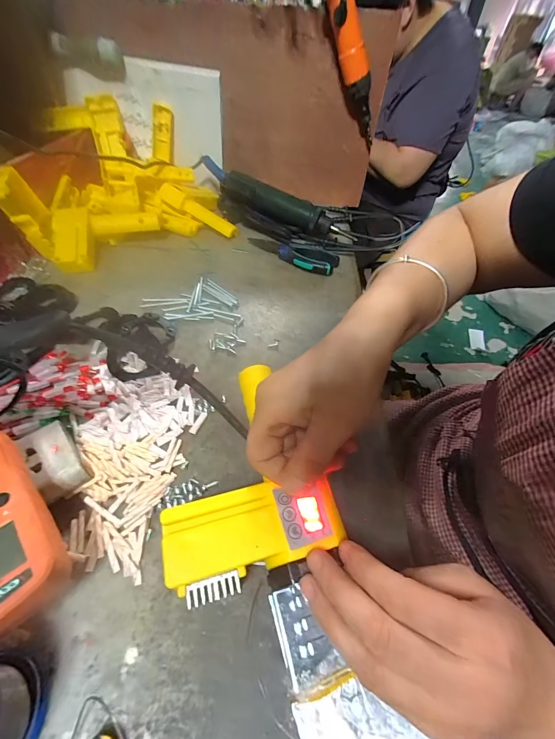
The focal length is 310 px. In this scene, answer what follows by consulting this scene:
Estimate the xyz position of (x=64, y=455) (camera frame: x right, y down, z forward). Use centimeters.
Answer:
(-17.0, 6.9, 24.9)

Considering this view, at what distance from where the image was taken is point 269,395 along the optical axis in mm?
188

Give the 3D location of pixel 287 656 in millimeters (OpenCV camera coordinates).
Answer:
(6, 161, 176)

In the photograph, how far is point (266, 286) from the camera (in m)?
0.47

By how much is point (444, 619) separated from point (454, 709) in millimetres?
34

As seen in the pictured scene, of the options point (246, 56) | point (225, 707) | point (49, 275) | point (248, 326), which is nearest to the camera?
point (225, 707)

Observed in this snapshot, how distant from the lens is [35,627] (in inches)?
7.83

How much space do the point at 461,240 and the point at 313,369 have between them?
0.20 metres

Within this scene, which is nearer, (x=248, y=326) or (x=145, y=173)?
(x=248, y=326)

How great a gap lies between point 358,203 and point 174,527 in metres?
0.75

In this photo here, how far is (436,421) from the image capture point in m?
0.44

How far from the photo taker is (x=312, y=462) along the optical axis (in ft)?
0.59

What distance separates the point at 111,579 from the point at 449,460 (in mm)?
359

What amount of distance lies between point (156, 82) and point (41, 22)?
162 millimetres

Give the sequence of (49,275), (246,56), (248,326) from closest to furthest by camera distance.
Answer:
(248,326) → (49,275) → (246,56)

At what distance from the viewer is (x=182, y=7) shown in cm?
46.4

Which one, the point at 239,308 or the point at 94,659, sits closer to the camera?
the point at 94,659

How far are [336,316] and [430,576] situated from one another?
30.3 centimetres

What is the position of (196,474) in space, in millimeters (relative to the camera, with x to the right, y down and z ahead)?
(-70, 91, 269)

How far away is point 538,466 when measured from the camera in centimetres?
20.7

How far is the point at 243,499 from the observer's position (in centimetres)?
20.6

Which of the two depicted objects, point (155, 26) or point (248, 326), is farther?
point (155, 26)

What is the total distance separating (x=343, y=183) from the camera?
65.3 cm
